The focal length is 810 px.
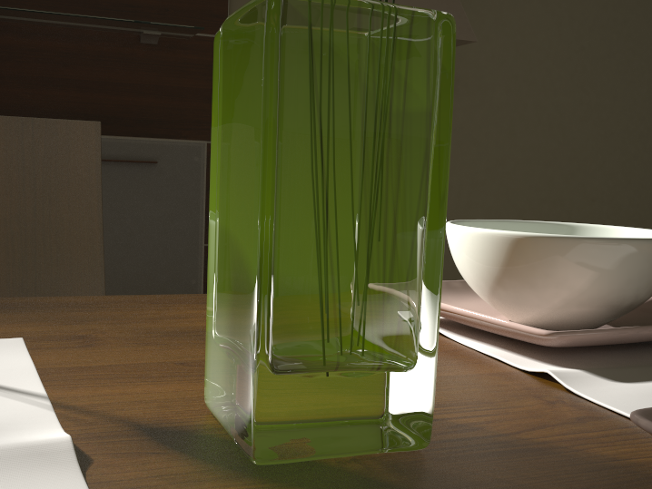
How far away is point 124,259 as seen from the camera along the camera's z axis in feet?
8.98

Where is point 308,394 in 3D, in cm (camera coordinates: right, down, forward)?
(-1, 8, 43)

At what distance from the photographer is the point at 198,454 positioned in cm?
45

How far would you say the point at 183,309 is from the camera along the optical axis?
894 millimetres

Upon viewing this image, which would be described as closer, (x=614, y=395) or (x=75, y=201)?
(x=614, y=395)

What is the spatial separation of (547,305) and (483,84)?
3.03 metres

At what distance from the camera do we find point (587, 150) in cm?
390

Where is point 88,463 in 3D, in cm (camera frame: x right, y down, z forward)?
(-13, 12, 43)

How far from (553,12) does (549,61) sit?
218mm

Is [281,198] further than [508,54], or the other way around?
[508,54]

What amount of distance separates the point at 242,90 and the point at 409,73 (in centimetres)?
9

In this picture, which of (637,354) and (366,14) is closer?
(366,14)

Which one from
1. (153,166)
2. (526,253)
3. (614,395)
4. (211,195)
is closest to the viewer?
(211,195)

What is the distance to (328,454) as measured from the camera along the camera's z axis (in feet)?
1.45

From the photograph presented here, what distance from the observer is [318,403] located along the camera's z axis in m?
0.44

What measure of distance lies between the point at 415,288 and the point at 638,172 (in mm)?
3901

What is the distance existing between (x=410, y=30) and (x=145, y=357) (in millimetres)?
366

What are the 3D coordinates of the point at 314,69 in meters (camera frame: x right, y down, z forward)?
(-0.01, -0.09, 0.42)

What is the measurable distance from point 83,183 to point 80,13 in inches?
72.1

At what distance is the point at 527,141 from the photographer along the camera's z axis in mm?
3768

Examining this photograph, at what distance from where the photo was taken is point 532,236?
0.73 m

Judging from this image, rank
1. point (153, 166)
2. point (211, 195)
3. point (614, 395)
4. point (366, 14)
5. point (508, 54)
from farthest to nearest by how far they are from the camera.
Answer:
point (508, 54) > point (153, 166) > point (614, 395) > point (211, 195) > point (366, 14)

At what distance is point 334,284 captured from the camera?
0.43m
